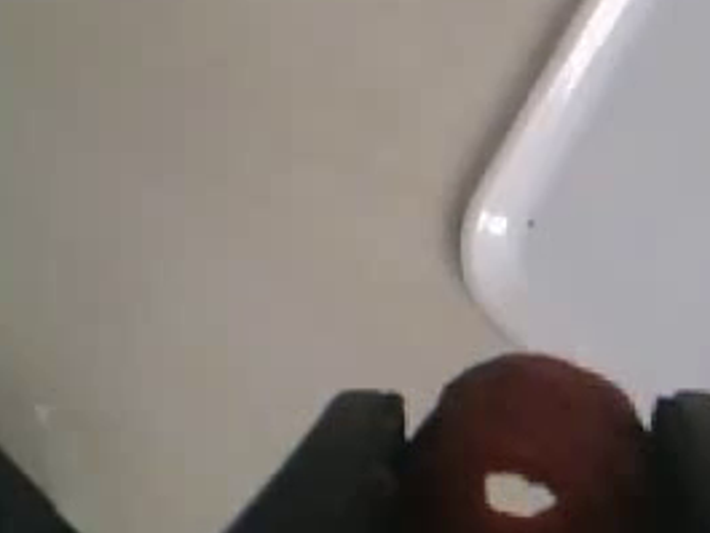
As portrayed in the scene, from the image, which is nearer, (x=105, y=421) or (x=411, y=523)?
(x=411, y=523)

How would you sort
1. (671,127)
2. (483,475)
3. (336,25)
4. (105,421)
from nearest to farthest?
(483,475) < (671,127) < (336,25) < (105,421)

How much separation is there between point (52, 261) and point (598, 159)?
28.6 cm

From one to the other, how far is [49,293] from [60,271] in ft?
0.039

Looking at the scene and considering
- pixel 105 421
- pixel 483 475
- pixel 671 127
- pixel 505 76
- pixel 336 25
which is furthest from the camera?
pixel 105 421

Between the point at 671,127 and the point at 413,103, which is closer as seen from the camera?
the point at 671,127

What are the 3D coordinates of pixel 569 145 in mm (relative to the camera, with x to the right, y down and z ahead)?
(71, -40, 437)

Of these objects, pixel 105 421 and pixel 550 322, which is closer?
pixel 550 322

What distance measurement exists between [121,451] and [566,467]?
0.491 meters

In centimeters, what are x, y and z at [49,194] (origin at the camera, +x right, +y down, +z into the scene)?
(-13.7, -3.4, 62.1)

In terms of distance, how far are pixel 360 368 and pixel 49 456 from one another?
0.181 metres

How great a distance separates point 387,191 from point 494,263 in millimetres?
60

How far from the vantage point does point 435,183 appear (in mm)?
475

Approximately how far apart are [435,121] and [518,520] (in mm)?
377

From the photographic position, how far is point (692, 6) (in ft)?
1.338

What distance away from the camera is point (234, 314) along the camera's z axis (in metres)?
0.540

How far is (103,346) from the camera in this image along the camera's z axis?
23.28 inches

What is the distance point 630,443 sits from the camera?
11.1 centimetres

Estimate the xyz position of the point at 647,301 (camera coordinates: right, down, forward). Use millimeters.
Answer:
(92, 12, 416)

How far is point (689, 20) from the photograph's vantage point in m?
0.408

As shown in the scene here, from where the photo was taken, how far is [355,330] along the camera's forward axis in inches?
19.61

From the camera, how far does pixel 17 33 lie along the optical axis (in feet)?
2.114

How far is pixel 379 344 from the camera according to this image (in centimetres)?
49.0
